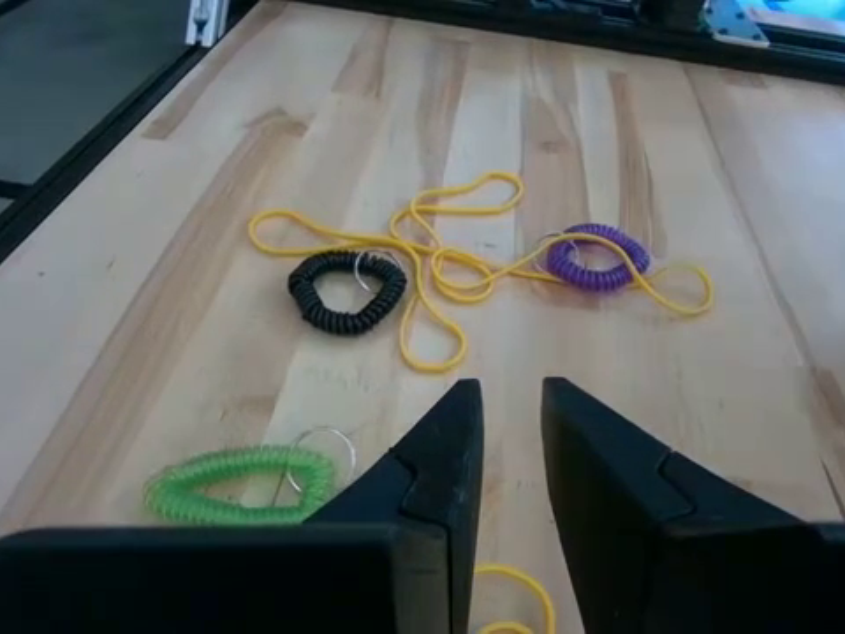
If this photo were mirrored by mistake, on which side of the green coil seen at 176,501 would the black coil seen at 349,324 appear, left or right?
left
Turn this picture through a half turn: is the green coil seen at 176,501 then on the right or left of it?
right
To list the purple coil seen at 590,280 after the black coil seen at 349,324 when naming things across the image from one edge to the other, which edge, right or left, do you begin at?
left
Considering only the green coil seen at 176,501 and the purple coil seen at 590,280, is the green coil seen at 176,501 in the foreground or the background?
the foreground
